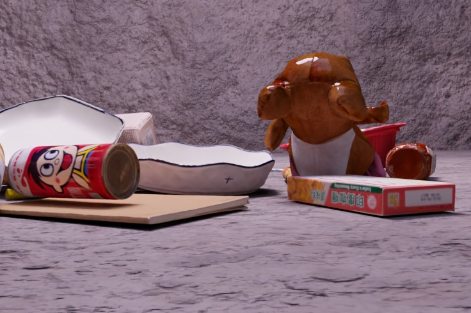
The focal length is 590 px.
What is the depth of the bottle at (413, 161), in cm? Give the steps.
Opposite edges: (385, 161), (436, 161)
True size ≈ 7.4 cm
Size in pixels = 436 − 385 = 51 px
Depth = focal length × true size / size in pixels = 590 × 7.4 / 51 = 85.6 cm
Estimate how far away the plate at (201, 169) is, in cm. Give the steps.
Opposite edges: (137, 158), (274, 164)
True size ≈ 17.5 cm
Size in pixels = √((274 − 137)² + (164 − 158)²) = 137 px
Depth = focal length × true size / size in pixels = 590 × 17.5 / 137 = 75.4 cm
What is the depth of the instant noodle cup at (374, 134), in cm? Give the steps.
Opposite edges: (280, 147), (405, 122)
True size ≈ 19.8 cm
Size in pixels = √((405 − 280)² + (147 − 122)²) = 127 px
Depth = focal length × true size / size in pixels = 590 × 19.8 / 127 = 92.0 cm
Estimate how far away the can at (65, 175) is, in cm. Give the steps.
Opposite edges: (7, 171), (139, 171)
True size ≈ 13.0 cm
Size in pixels = 139 − 7 = 132 px
Depth = focal length × true size / size in pixels = 590 × 13.0 / 132 = 58.1 cm
